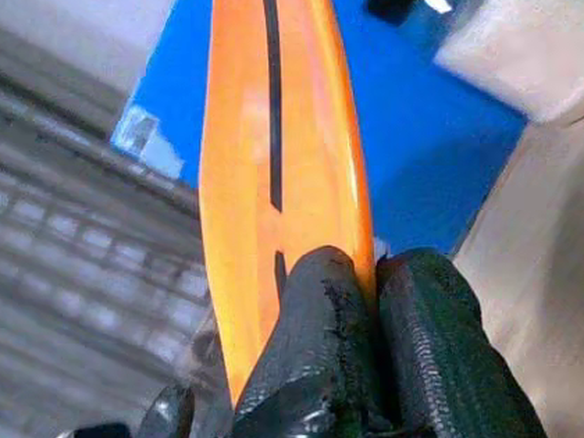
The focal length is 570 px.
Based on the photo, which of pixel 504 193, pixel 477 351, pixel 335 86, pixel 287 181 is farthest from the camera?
pixel 504 193

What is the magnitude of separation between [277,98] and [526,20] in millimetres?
233

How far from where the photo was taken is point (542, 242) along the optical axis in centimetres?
33.1

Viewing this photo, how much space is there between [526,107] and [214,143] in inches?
9.30

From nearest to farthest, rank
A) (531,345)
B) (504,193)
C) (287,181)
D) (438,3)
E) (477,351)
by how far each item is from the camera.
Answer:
(477,351) < (287,181) < (531,345) < (438,3) < (504,193)

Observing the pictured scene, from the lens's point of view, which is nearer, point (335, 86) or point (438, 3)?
point (335, 86)

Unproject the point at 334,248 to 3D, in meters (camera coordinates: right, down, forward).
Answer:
(0.007, 0.005, 0.088)

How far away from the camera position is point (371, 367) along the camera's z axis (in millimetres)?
66

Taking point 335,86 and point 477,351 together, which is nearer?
point 477,351

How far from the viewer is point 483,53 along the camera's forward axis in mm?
351

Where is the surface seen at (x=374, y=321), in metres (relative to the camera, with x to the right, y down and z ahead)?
(0.012, 0.015, 0.080)

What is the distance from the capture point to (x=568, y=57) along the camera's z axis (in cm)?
33.0

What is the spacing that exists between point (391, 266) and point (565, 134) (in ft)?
1.127

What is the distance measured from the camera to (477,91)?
43.6cm

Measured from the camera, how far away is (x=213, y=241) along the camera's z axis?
0.899 feet

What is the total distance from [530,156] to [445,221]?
0.284 feet

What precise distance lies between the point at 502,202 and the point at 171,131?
270 millimetres

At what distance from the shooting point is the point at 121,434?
1.241 feet

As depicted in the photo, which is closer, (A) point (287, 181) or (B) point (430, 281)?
(B) point (430, 281)

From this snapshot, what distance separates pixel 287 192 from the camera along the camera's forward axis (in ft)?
0.526

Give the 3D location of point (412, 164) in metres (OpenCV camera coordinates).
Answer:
(0.098, -0.044, 0.453)

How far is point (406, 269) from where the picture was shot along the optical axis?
81mm

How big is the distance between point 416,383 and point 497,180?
420 millimetres
